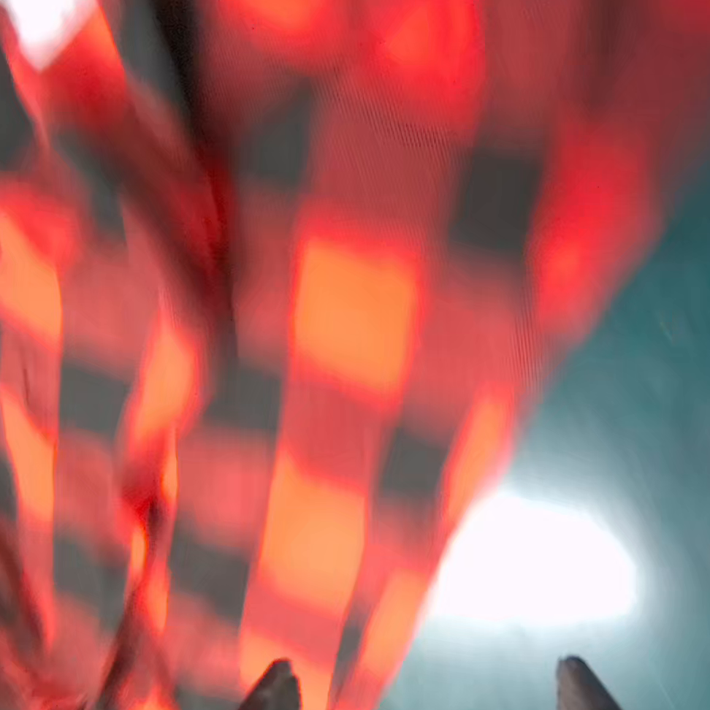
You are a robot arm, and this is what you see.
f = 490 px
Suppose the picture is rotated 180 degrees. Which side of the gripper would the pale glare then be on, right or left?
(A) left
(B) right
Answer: A
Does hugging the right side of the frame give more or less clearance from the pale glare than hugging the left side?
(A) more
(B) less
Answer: B
